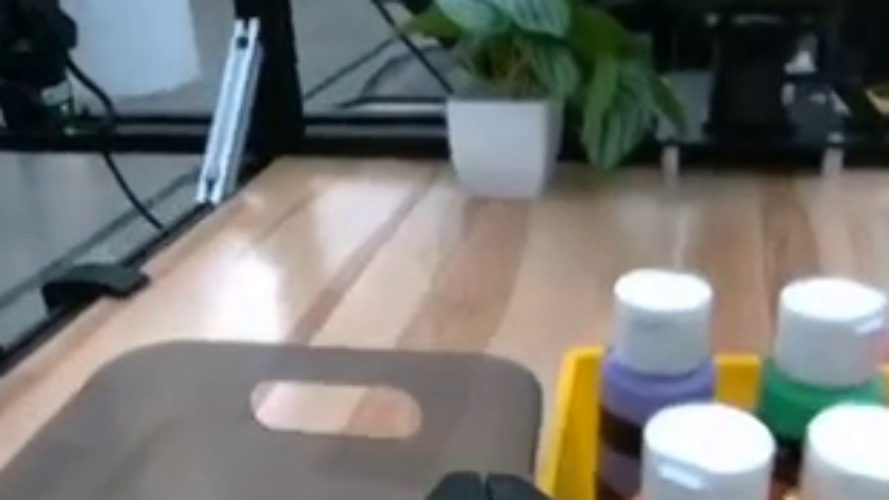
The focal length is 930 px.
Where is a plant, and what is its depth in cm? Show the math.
Location: (533, 38)
Edges: (526, 98), (593, 6)
Size in the image = sqrt((593 - 526)^2 + (98 - 6)^2) = 114 px
Actual size: about 6.8 cm
Depth = focal length * actual size / size in the image = 930 * 6.8 / 114 = 55.5 cm
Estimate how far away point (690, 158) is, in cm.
67.0
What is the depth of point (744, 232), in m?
0.56
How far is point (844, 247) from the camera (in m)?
0.53
